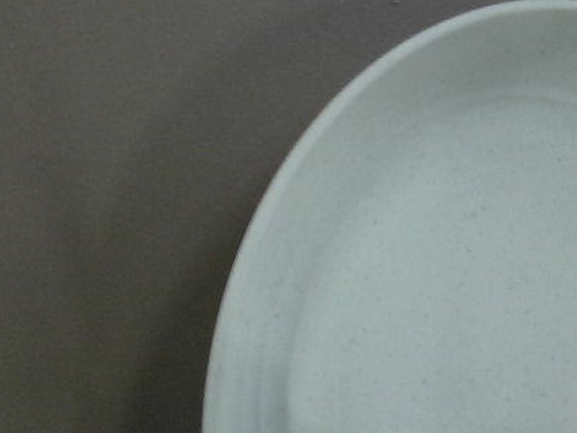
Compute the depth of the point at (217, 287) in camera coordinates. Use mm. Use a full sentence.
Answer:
The point at (217, 287) lies at roughly 148 mm from the camera.
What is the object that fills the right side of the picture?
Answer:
It is a pale, speckled plate with a raised rim, only partly in view.
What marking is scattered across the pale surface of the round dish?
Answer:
Small dark speckles
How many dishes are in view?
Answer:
One
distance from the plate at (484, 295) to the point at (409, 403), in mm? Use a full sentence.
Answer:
In the real scene, the plate at (484, 295) and the point at (409, 403) are separated by 36 mm, point to point.
